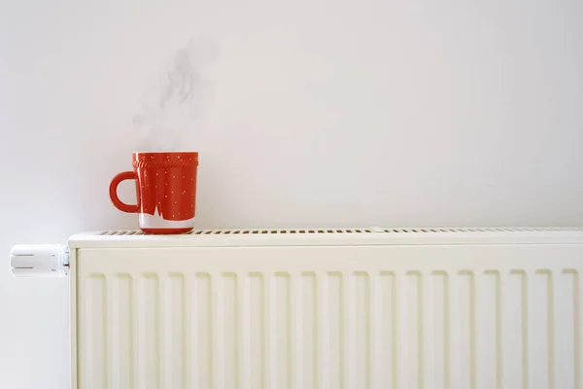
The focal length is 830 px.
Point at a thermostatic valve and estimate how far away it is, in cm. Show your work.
Position in the image: (40, 261)
Edges: (10, 261), (68, 260)
Apparent size = sqrt((68 - 10)^2 + (261 - 260)^2) = 58 px
Physical size: about 7.5 cm
Distance = focal length * physical size / apparent size = 830 * 7.5 / 58 = 107.3 cm
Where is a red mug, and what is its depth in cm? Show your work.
Position in the image: (161, 191)
Edges: (157, 153), (166, 232)
Apparent size = sqrt((166 - 157)^2 + (232 - 153)^2) = 80 px
Physical size: about 10.2 cm
Distance = focal length * physical size / apparent size = 830 * 10.2 / 80 = 105.8 cm
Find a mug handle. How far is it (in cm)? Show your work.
Position in the image: (115, 192)
Edges: (120, 173), (124, 211)
Apparent size = sqrt((124 - 120)^2 + (211 - 173)^2) = 38 px
Physical size: about 5.0 cm
Distance = focal length * physical size / apparent size = 830 * 5.0 / 38 = 109.2 cm
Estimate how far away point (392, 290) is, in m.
1.042
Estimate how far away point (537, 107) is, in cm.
116.5
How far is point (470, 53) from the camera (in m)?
1.162
